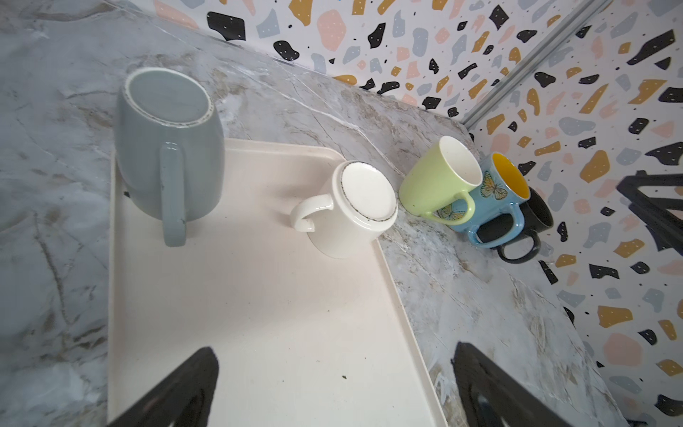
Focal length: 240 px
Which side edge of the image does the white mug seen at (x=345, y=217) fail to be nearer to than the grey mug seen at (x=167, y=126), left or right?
left
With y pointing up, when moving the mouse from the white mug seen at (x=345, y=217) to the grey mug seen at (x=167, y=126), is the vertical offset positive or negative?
positive
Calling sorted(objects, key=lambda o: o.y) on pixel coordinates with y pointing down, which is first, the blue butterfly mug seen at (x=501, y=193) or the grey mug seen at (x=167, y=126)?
the grey mug
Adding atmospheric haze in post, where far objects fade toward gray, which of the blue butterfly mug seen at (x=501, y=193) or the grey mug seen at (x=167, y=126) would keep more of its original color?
the grey mug
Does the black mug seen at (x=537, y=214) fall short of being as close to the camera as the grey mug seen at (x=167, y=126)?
yes
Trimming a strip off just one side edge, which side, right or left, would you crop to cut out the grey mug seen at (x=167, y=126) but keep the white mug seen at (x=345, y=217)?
left
